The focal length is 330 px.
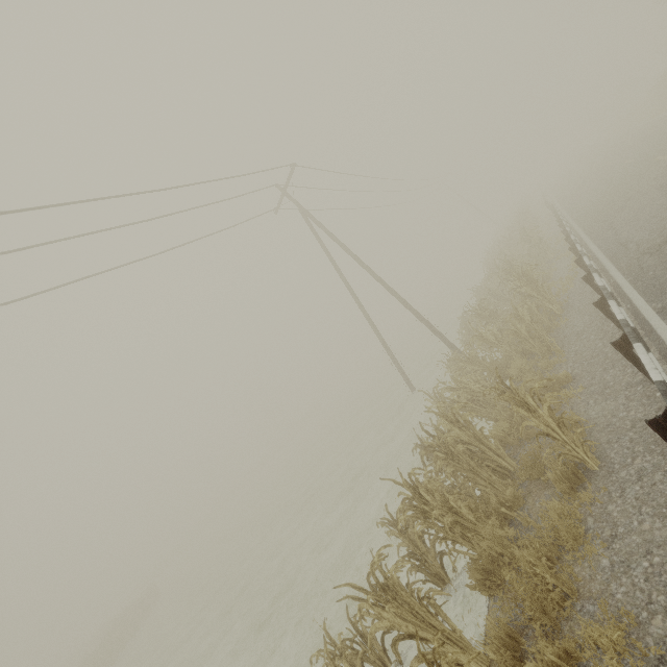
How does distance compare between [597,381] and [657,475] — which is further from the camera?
[597,381]

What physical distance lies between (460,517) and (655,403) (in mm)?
3329

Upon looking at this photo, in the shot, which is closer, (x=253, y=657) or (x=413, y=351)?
(x=253, y=657)

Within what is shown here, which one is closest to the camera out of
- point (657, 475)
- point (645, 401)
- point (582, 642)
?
point (582, 642)

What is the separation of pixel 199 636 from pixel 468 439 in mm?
18241

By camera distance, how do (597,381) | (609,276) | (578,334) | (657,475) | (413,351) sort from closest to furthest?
(657,475) < (597,381) < (578,334) < (609,276) < (413,351)

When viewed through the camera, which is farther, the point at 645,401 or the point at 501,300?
the point at 501,300

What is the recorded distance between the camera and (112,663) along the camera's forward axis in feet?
83.8

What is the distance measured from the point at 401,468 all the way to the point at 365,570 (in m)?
4.24

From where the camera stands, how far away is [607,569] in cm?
373

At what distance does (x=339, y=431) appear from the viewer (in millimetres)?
30703

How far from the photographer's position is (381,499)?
12.0 meters

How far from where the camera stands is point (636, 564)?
3.55 meters

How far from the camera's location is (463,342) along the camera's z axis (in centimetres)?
1516

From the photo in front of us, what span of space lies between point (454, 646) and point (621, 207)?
1566 centimetres

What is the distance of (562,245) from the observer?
16656 millimetres
